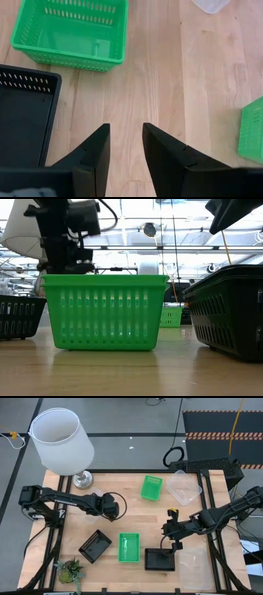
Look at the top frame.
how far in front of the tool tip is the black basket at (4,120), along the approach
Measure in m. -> 0.129 meters
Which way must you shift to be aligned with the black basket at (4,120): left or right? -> Left
